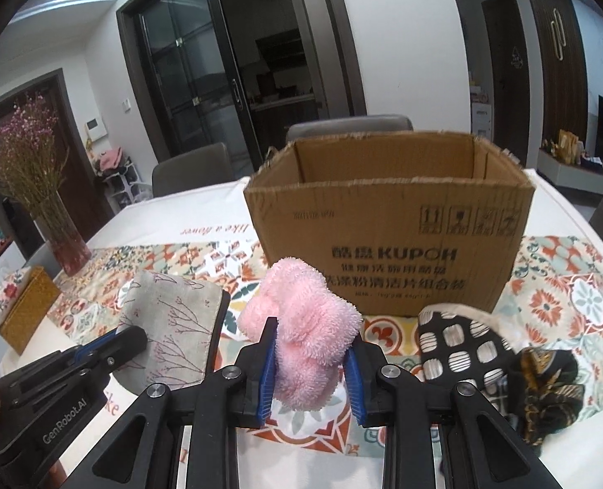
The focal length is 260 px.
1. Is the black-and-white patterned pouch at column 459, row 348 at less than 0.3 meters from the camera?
Yes
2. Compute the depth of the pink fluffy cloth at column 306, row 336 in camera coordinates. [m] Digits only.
0.097
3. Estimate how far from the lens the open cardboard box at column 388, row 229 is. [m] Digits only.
0.180
